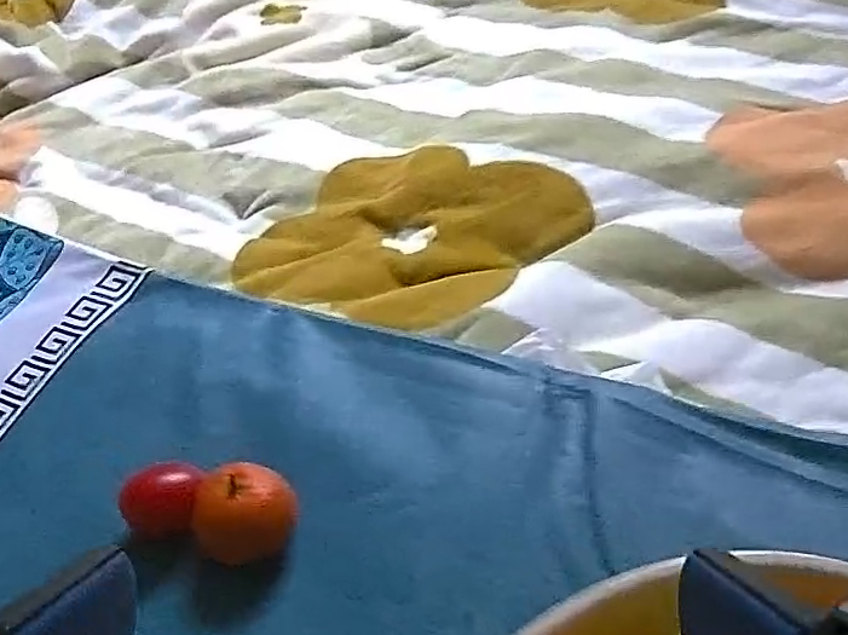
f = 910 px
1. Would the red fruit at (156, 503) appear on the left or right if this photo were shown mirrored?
right
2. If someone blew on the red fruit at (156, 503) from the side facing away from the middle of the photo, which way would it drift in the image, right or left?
right
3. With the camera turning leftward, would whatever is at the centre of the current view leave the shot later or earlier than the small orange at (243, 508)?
earlier
